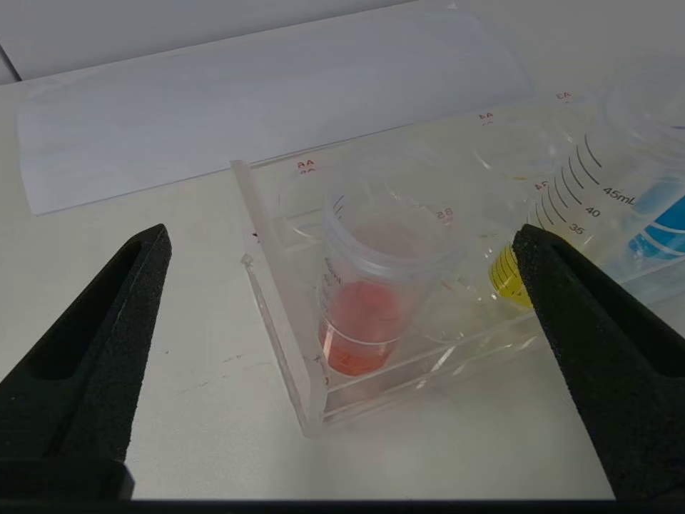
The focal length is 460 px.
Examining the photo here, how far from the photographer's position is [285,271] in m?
0.21

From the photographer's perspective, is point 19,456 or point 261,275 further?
point 261,275

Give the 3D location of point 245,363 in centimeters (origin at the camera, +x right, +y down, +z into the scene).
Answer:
(-4.2, 4.6, 19.5)

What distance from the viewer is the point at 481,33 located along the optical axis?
325 millimetres

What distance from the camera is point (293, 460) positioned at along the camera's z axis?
178mm

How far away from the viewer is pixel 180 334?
7.83 inches

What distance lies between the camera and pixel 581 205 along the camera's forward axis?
13.5cm

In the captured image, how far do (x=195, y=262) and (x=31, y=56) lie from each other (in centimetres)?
18.2

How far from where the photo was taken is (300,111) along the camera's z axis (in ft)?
0.89

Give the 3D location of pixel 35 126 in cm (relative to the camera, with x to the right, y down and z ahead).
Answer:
(-17.0, -7.3, 24.0)

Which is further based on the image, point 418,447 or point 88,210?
point 88,210

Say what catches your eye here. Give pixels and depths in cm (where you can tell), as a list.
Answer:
- white paper sheet [253, 122]: 26.4 cm
- clear rack [282, 315]

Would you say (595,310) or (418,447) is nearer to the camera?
(595,310)

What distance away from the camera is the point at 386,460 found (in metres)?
0.18

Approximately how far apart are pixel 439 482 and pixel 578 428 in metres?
0.06

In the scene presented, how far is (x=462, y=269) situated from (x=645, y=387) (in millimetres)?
145

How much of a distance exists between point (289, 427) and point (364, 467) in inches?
1.30

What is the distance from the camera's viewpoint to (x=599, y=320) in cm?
9.0
